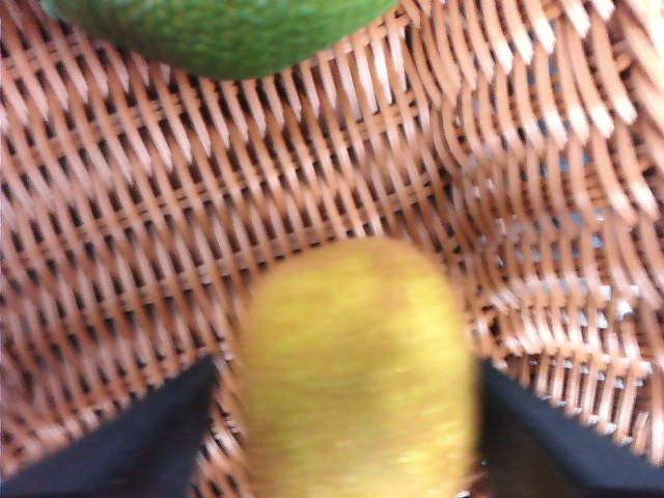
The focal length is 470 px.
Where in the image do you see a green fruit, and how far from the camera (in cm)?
(223, 30), 9.0 cm
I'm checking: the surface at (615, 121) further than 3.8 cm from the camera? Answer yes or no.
yes
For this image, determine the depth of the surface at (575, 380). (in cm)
About 12.6 cm.
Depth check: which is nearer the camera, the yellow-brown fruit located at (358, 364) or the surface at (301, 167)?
The nearer one is the yellow-brown fruit located at (358, 364).
